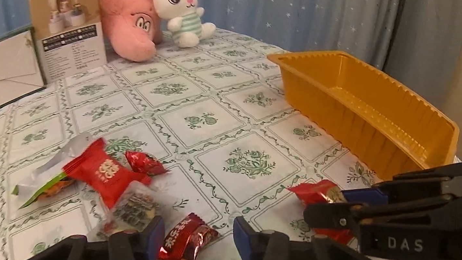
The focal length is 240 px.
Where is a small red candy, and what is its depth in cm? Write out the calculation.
Location: (144, 162)
Endpoints: (126, 158), (168, 170)
Apparent size = √((168 − 126)² + (170 − 158)²) = 44 px
Physical size ≈ 4.1 cm
Depth = focal length × physical size / apparent size = 240 × 4.1 / 44 = 22.4 cm
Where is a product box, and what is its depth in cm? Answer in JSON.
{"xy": [68, 35], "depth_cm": 35.7}
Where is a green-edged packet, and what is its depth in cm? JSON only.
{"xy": [43, 184], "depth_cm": 18.1}
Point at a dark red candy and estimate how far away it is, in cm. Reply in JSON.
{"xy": [190, 242], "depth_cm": 16.1}
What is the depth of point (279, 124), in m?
0.285
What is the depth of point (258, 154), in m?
0.246
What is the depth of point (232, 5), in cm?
71.0
